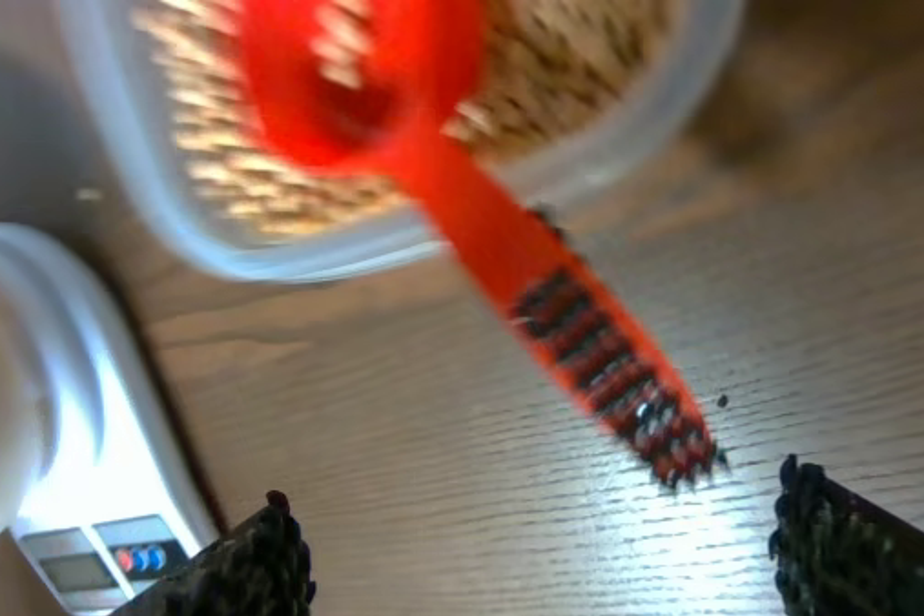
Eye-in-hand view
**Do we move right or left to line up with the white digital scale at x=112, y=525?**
The answer is left.

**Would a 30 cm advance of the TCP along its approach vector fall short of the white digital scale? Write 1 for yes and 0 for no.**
0

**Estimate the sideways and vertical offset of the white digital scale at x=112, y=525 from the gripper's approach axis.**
It's 21.2 cm to the left and 14.9 cm down in the gripper's frame.

